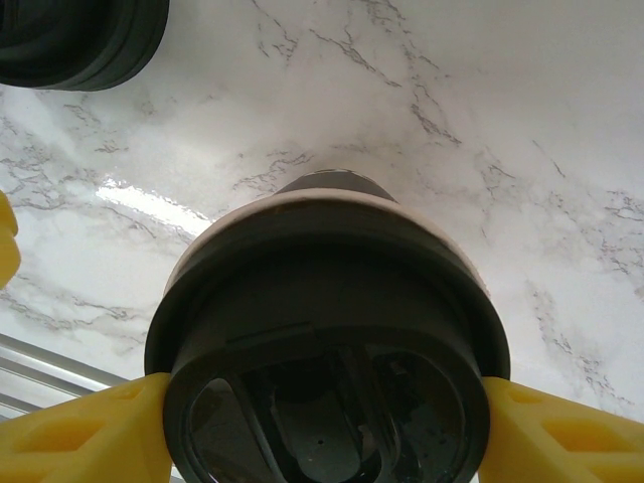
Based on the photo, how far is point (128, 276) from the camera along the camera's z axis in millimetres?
222

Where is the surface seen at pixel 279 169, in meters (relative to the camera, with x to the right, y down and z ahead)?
(-0.021, -0.037, 0.197)

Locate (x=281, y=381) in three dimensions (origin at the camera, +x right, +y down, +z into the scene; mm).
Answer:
(-8, 26, 75)

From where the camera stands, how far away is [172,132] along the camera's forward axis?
0.193 metres

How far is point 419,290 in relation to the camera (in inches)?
3.12

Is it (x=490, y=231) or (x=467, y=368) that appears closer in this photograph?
(x=467, y=368)

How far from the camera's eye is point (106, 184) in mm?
204

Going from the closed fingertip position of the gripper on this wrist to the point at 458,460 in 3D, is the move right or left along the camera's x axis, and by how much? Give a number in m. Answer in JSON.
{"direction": "right", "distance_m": 0.028}

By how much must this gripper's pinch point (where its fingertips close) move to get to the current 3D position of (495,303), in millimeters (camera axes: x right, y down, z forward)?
(95, -4, 123)

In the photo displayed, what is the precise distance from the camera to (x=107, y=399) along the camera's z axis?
0.254ft

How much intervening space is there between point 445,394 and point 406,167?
135 mm

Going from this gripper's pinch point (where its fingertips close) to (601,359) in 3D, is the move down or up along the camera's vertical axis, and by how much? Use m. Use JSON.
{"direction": "down", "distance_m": 0.030}

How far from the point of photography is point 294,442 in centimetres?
8.1

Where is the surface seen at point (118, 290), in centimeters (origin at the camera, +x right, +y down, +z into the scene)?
(-11.7, 2.6, 22.6)

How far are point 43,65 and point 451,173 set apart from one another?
0.175m

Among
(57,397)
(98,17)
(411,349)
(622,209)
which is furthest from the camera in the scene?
(57,397)

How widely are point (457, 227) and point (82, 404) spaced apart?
0.176 m

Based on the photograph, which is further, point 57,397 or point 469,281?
point 57,397

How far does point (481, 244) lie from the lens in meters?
0.205

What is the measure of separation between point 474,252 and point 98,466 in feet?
0.617

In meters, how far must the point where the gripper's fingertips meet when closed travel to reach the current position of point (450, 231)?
0.135

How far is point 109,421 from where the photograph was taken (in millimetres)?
69

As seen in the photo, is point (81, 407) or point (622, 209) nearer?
point (81, 407)

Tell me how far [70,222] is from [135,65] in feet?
0.308

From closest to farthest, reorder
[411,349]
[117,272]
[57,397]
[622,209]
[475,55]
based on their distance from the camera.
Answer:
[411,349] → [475,55] → [622,209] → [117,272] → [57,397]

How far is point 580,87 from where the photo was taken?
0.580 feet

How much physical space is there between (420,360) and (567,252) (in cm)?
17.0
